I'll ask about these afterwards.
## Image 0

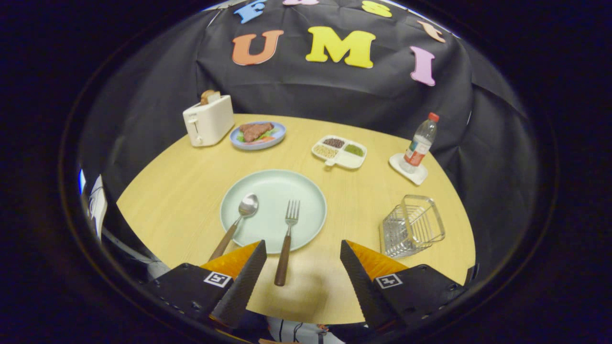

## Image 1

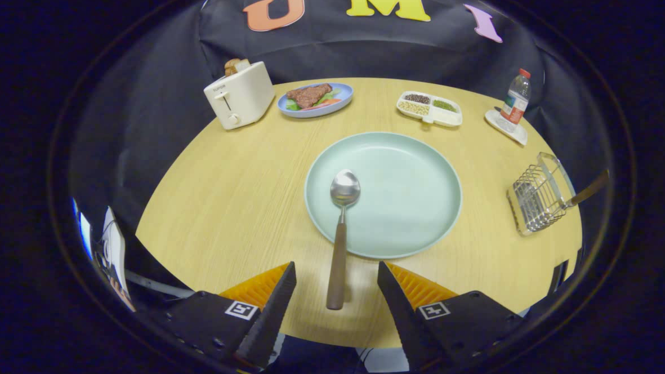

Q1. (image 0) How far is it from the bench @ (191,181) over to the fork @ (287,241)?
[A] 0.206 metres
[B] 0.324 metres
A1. B

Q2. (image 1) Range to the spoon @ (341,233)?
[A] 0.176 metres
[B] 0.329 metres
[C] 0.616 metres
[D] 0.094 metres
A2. A

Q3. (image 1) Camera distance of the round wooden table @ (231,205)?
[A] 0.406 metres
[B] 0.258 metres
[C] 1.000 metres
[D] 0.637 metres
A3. B

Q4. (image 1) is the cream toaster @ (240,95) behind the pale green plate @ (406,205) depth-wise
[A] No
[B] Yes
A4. B

